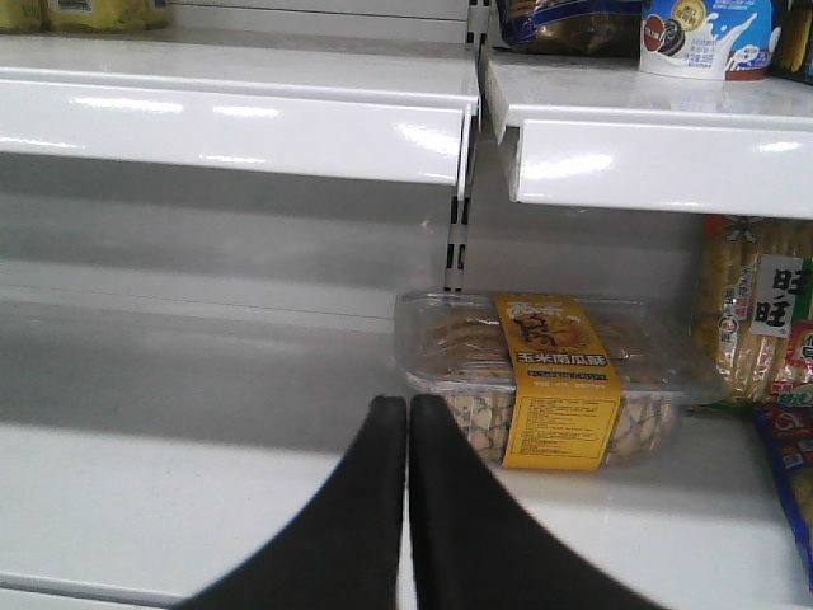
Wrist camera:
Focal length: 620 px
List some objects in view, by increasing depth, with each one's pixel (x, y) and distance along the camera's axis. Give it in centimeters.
dark blue snack bag: [562, 27]; 43.8 cm
clear plastic food container: [452, 347]; 48.7 cm
dark blue snack bag: [786, 432]; 50.2 cm
yellow food package: [752, 315]; 54.6 cm

